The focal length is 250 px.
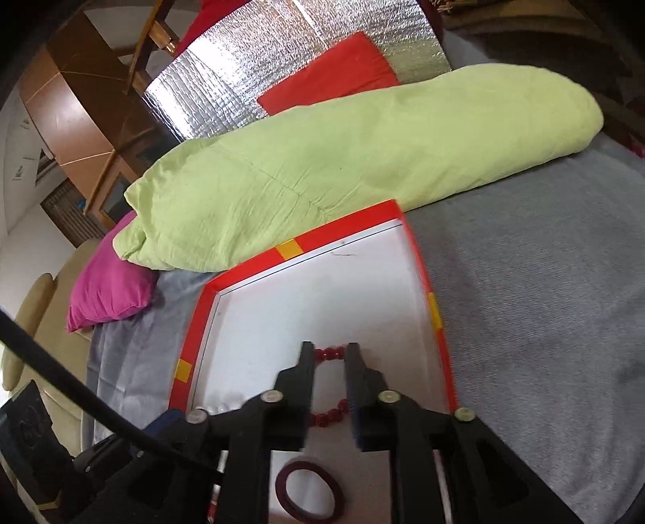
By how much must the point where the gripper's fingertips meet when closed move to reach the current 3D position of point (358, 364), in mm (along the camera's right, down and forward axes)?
(12, -2, -29)

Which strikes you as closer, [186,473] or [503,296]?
[186,473]

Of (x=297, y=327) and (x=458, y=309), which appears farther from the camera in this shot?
(x=297, y=327)

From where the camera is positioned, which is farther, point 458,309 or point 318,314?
point 318,314

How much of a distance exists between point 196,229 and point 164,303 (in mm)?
296

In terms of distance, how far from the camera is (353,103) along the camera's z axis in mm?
234

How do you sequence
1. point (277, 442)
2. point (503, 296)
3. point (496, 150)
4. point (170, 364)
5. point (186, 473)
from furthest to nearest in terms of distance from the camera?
point (170, 364) → point (496, 150) → point (503, 296) → point (277, 442) → point (186, 473)

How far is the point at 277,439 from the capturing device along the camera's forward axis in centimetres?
7.1

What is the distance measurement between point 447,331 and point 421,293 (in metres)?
0.036

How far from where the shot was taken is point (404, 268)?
0.198 meters

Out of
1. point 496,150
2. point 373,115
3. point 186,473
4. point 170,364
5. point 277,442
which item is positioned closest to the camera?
point 186,473

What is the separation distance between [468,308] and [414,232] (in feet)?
0.325

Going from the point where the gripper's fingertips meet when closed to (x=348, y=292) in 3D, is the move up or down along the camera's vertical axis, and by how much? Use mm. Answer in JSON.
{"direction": "up", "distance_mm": 29}

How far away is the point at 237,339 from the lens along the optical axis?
0.255 m

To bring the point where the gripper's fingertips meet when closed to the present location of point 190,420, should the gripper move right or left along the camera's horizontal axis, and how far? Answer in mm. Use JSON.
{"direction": "left", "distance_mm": 46}

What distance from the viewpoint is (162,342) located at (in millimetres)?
373

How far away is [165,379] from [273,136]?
0.372 metres

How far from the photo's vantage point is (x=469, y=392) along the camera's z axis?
121 mm

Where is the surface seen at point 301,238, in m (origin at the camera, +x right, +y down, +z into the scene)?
(-0.027, -0.049, 0.258)

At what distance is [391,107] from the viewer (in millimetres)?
212

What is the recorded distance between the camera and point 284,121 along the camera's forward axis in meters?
0.267

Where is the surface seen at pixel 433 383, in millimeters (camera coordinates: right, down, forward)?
(65, 60, 132)

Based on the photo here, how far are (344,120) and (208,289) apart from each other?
0.905 ft

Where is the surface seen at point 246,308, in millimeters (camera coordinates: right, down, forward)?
(-94, 28, 279)

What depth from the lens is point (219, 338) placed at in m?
0.273

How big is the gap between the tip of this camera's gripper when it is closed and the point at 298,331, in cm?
9.0

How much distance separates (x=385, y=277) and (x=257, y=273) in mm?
164
